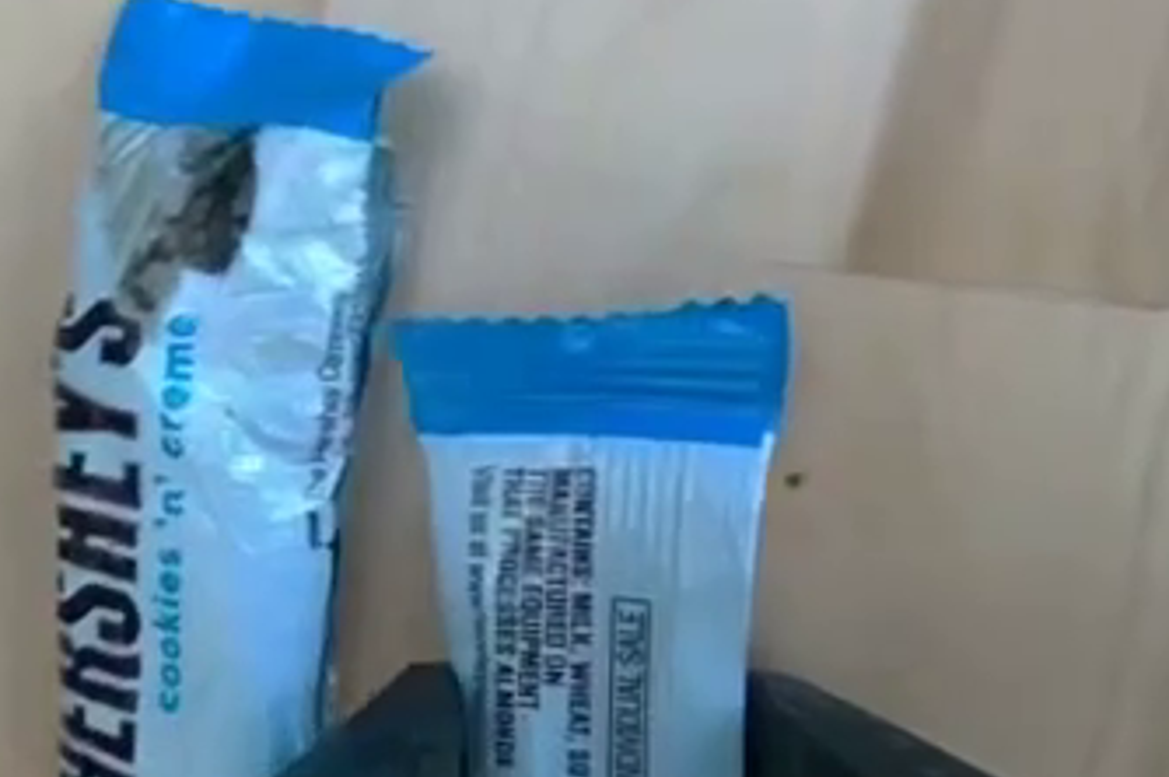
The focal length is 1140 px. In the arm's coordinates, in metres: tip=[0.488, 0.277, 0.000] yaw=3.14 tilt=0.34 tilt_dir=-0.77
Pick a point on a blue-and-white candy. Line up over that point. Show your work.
Blue-and-white candy: pixel (600, 726)
Where the gripper would land: (620, 710)
Gap right in the picture ≈ 0.001 m
Gap up in the picture ≈ 0.002 m
Picture right, in the arm's axes = (cos(yaw), sin(yaw)) = (cos(3.14), sin(3.14)) = (-1.000, 0.002)
Picture up, in the arm's axes = (-sin(yaw), cos(yaw)) = (-0.002, -1.000)
Move = gap right × picture right + gap up × picture up = 0.001 × (-1.000, 0.002) + 0.002 × (-0.002, -1.000) = (-0.001, -0.002) m
Goal = tip + move = (0.488, 0.277) + (-0.001, -0.002) = (0.487, 0.275) m
Distance to move = √((-0.001)² + (-0.002)²) = 0.002 m
Lined up before moving (within 0.02 m)? 0.002 < 0.02, so yes
